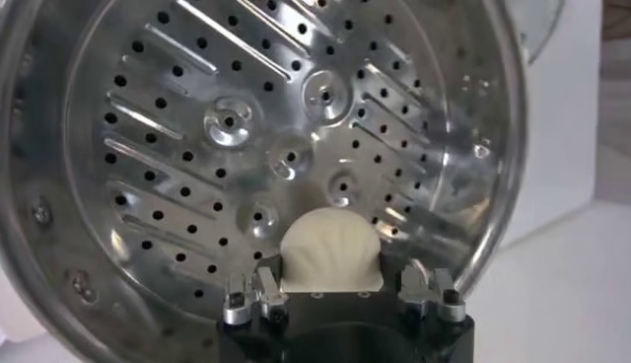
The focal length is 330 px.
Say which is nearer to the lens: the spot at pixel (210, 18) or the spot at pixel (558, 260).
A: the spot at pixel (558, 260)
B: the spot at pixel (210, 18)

B

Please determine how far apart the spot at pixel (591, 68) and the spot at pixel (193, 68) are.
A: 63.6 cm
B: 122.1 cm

A

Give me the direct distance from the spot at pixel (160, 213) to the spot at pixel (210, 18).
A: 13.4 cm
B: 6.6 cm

A

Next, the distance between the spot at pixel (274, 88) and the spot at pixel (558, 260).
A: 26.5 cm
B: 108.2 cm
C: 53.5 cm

C

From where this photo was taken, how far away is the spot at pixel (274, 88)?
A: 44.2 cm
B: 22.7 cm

B

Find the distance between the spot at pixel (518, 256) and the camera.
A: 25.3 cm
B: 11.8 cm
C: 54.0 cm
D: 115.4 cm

C

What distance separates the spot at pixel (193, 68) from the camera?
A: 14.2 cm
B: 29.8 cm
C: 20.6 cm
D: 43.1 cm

C

